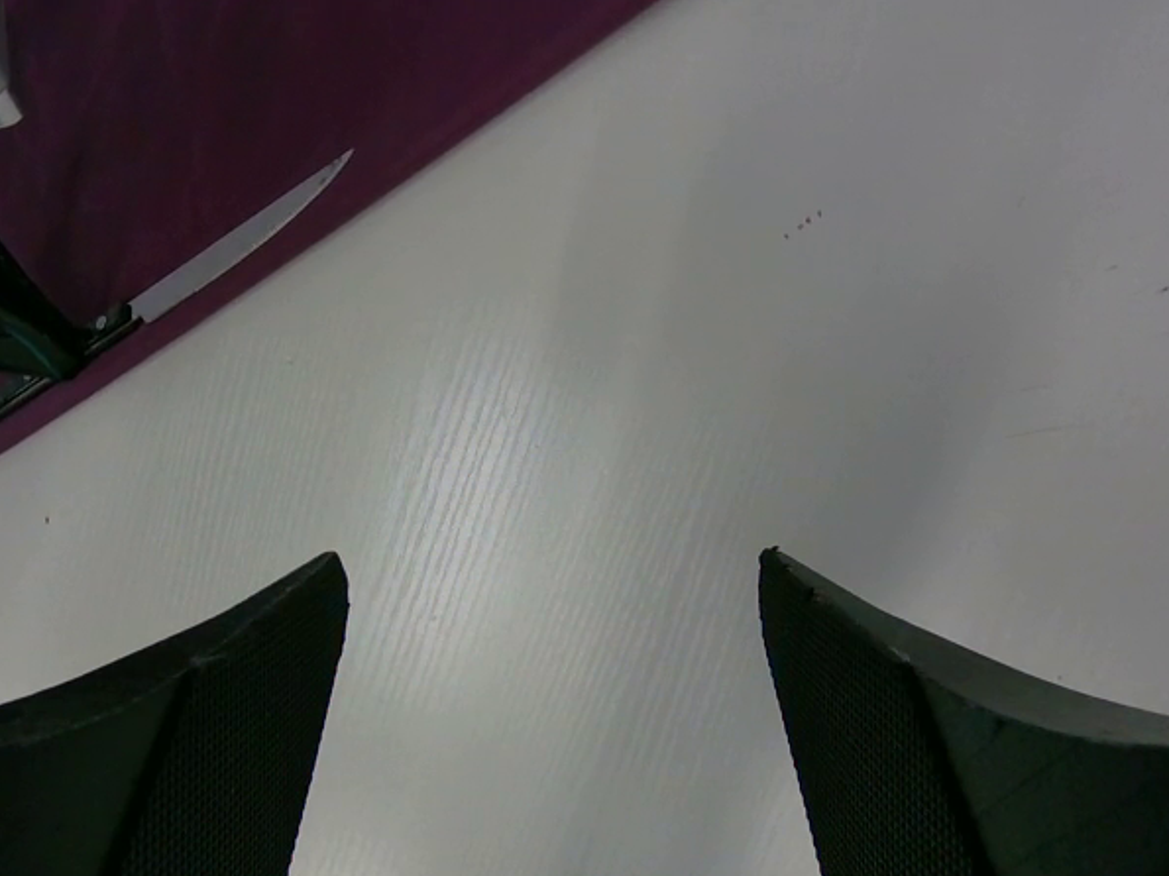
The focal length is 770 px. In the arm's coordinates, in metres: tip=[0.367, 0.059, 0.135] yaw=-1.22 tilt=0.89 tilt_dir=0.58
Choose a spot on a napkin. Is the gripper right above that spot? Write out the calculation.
Napkin: at (228, 89)
Going straight down, the gripper lands at: (646, 519)
Error right in the image ≈ -0.169 m
Error up in the image ≈ 0.172 m
Image right, in the arm's axes = (cos(yaw), sin(yaw)) = (cos(-1.22), sin(-1.22)) = (0.344, -0.939)
Image up, in the arm's axes = (-sin(yaw), cos(yaw)) = (0.939, 0.344)
Move = error right * image right + error up * image up = -0.169 * (0.344, -0.939) + 0.172 * (0.939, 0.344) = (0.103, 0.218) m
New position = tip + move = (0.367, 0.059) + (0.103, 0.218) = (0.470, 0.277) m
Distance to move = sqrt(0.103^2 + 0.218^2) = 0.241 m
Lined up (within 0.02 m)? 0.241 >= 0.02, so no
